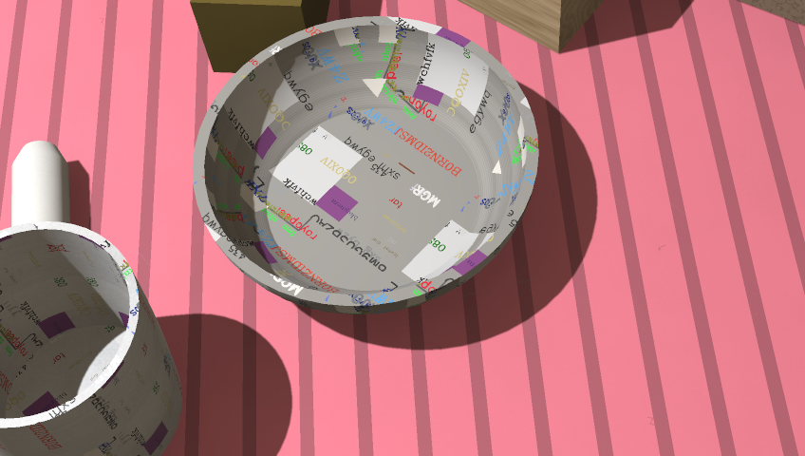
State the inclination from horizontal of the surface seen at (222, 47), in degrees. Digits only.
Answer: 90
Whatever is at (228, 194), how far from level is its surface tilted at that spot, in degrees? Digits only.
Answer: 58
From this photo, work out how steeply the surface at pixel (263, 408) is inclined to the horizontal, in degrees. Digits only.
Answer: 0
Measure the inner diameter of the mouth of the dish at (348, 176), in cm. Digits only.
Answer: 10.1
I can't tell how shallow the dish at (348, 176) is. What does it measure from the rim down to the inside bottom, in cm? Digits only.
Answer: 2.7
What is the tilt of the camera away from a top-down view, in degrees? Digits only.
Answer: 31
